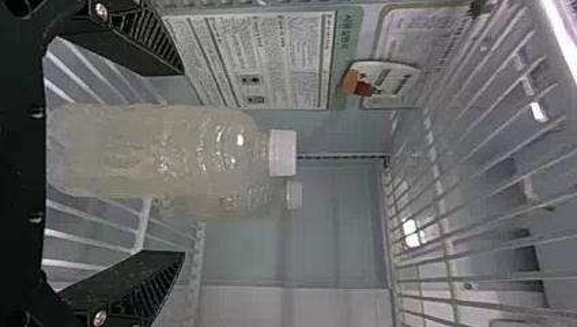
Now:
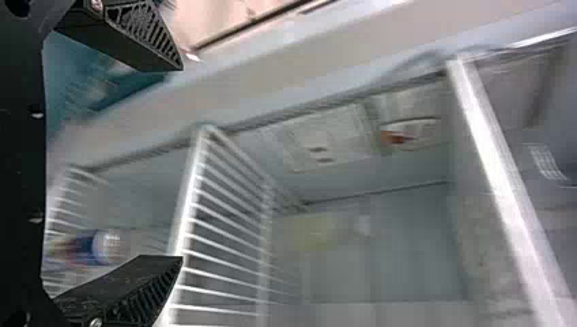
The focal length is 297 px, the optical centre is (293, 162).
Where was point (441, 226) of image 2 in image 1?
[369, 206]
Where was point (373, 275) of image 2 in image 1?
[285, 254]
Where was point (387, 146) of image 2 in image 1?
[345, 96]
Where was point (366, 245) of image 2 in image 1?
[282, 218]
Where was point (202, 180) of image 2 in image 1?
hidden
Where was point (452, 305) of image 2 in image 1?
[368, 295]
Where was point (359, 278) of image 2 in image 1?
[268, 256]
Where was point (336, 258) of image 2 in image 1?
[243, 229]
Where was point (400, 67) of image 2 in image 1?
out of view
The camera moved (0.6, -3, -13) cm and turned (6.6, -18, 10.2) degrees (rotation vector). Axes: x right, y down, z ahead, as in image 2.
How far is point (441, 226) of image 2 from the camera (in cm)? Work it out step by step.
In image 1: (369, 206)
Lens distortion: small
Corrected for the turn = (369, 206) rotated by (-6.6, 18, -10.2) degrees = (496, 225)
Parallax in x = 496 − 441 = 55 px
Pixels from centre = 496 − 293 = 203 px
Depth = (focal length × move right − pixels from centre × move ahead) / parallax = (297 × 0.6 − 203 × (-13)) / 55 = (178.2 − (-2639)) / 55 = 2817.2 / 55 = 51.2 cm
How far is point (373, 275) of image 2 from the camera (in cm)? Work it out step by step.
In image 1: (285, 254)
Lens distortion: small
Corrected for the turn = (285, 254) rotated by (-6.6, 18, -10.2) degrees = (404, 290)
Parallax in x = 404 − 373 = 31 px
Pixels from centre = 404 − 293 = 111 px
Depth = (focal length × move right − pixels from centre × move ahead) / parallax = (297 × 0.6 − 111 × (-13)) / 31 = (178.2 − (-1443)) / 31 = 1621.2 / 31 = 52.3 cm
